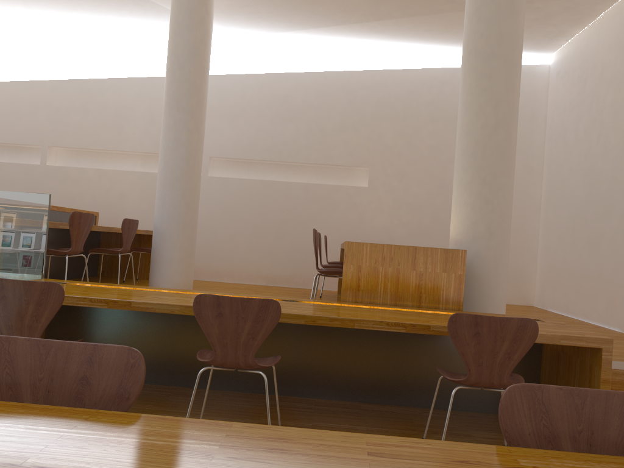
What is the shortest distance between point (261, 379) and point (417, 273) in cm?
117

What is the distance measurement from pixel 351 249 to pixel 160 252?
99.0 inches

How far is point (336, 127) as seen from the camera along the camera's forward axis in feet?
23.3

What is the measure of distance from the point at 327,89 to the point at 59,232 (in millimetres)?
3713

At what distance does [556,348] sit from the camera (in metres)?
3.08

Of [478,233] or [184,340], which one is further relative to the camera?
[478,233]

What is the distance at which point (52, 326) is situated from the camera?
3.42 metres

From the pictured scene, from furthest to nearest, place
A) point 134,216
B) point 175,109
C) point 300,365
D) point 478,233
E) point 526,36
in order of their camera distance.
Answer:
point 134,216
point 526,36
point 175,109
point 478,233
point 300,365

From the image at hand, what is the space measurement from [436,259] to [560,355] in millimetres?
877

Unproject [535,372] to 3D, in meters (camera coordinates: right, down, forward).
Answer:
(1.35, 0.84, 3.28)

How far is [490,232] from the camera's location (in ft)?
12.4

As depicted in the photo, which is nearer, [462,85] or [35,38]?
[462,85]

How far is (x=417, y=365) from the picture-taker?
10.9 feet

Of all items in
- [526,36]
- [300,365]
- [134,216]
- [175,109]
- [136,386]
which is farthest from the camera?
[134,216]

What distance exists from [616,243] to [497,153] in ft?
6.73

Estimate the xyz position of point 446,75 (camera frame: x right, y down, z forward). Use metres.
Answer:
(1.76, -2.07, 7.04)

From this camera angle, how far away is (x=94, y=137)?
723 centimetres

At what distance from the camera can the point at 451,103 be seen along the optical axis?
703cm

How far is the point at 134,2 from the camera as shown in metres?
6.44

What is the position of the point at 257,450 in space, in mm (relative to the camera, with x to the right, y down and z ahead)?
(-88, 349, 870)

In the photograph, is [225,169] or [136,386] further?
[225,169]

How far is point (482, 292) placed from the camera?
3775mm

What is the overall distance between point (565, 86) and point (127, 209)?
225 inches
